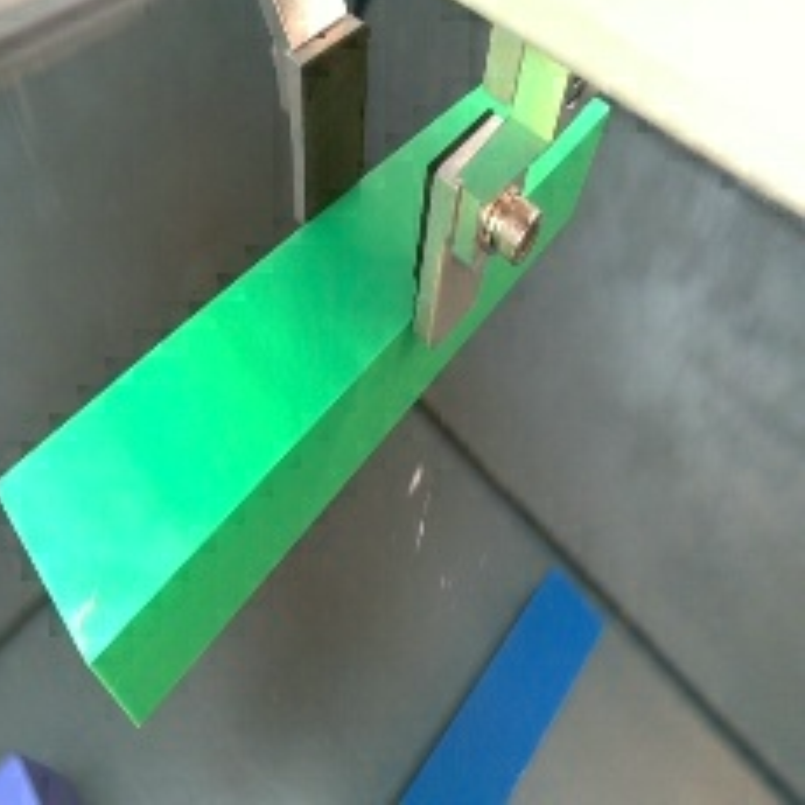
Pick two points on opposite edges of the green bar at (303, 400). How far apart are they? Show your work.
Real span ≈ 6.2 cm
Opposite edges: (201, 314), (367, 454)
Apparent span = √((367 − 201)² + (454 − 314)²) = 217 px
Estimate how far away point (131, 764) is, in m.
0.30
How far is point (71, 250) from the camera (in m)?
0.34
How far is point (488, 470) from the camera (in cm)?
38.7
